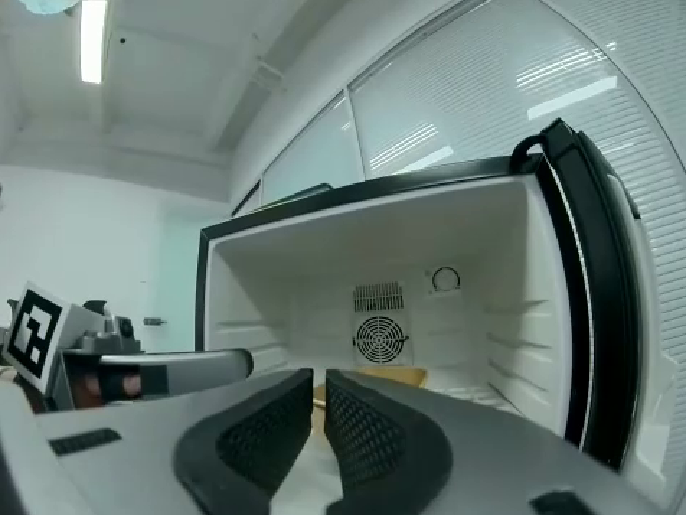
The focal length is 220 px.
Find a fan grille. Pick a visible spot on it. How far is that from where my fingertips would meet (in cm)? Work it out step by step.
Where the fingertips would meet: at (306, 369), depth ≈ 10.7 cm
Fan grille: at (381, 339), depth ≈ 35.3 cm
Forward = object depth - fingertip depth = 35.3 - 10.7 = 24.6 cm
Right of the fingertips ≈ 11.2 cm
Down from the fingertips ≈ 7.0 cm
Total distance = √(forward² + right² + down²) = √(24.6² + 11.2² + 7.0²) = 27.9 cm
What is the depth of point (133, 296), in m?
1.768
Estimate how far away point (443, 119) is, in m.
0.677
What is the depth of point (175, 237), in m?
2.156
